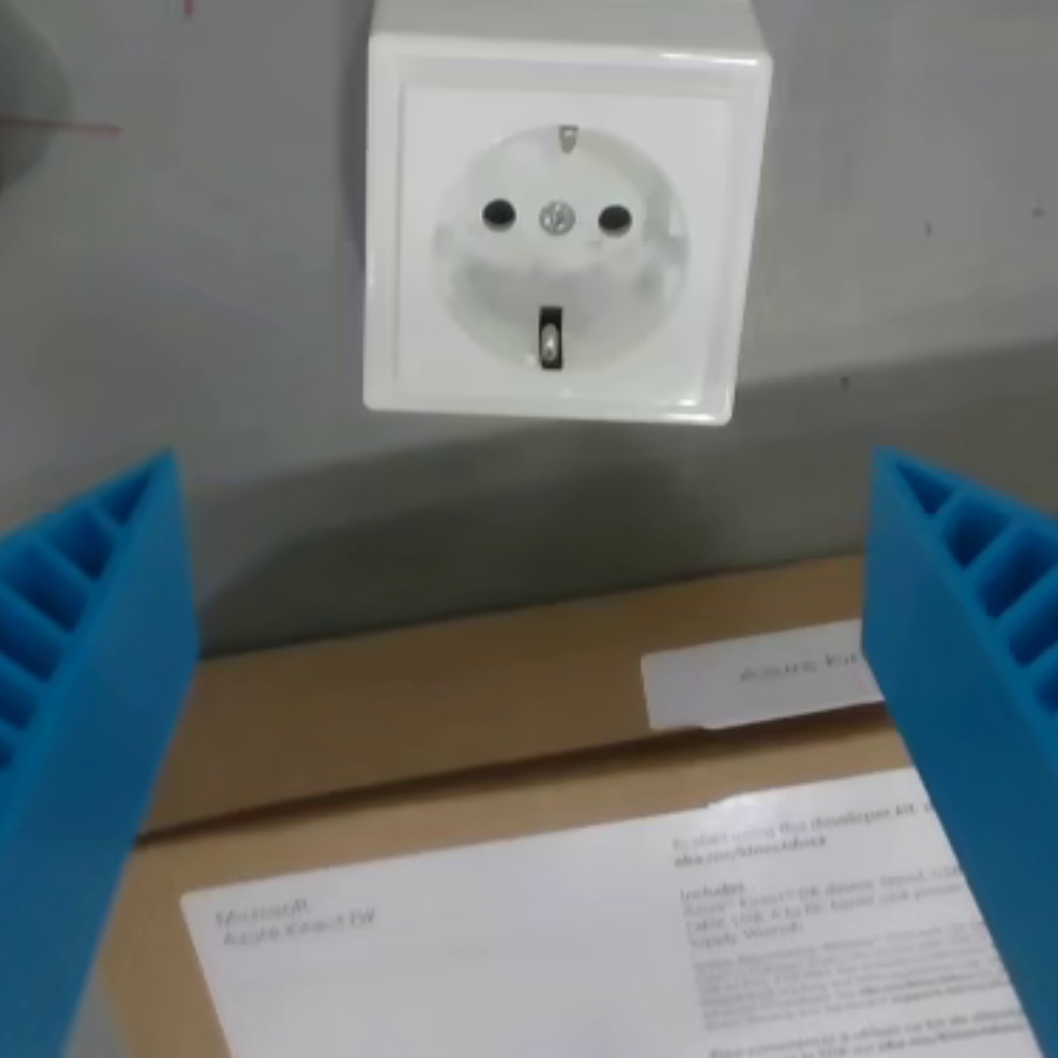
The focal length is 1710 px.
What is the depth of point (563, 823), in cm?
30.1
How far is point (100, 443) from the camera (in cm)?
33.5
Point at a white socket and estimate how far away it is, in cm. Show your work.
Pixel: (563, 134)
Edges: (369, 191), (751, 209)
Size in the image = √((751 - 369)² + (209 - 191)²) = 382 px
True size ≈ 5.9 cm
Depth = focal length · true size / size in the image = 1710 · 5.9 / 382 = 26.4 cm
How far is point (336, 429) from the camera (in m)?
0.334
